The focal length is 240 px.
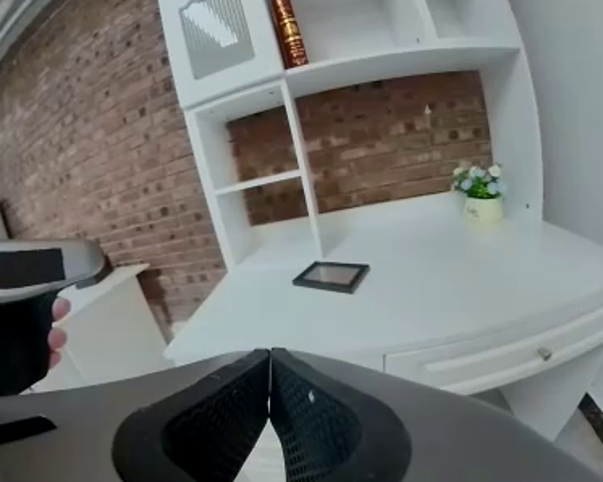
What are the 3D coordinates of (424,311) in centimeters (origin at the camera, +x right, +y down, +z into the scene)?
(21.6, 12.2, 40.4)

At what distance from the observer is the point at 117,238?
42.79 inches

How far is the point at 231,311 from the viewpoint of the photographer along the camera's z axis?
51.3 cm

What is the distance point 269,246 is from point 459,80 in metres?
0.96

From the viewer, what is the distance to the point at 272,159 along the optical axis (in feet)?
2.98

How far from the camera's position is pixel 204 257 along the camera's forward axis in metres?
1.07

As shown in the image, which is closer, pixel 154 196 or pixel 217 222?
pixel 217 222

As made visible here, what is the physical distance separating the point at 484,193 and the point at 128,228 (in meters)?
1.50

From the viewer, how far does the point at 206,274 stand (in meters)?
1.10

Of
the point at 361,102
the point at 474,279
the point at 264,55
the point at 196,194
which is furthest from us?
the point at 196,194

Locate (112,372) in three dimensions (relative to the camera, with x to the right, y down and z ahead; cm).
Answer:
(-76.9, 56.3, 76.4)

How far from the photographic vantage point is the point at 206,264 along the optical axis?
3.554ft

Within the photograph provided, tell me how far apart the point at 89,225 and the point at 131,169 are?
0.49m

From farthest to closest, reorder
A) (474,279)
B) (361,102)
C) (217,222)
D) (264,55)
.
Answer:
(361,102)
(217,222)
(264,55)
(474,279)

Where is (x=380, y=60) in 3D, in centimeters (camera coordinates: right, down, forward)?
(22.0, -46.8, 54.6)

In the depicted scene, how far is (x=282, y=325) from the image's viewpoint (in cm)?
44.3

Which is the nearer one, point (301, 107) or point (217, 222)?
point (217, 222)

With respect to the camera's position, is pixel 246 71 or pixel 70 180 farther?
pixel 70 180

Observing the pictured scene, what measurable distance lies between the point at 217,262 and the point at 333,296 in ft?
2.40

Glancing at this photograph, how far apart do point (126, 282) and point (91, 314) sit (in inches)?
9.42

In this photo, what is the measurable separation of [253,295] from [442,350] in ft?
1.33

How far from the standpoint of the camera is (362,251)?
0.67 m

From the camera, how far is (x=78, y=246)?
0.11 m
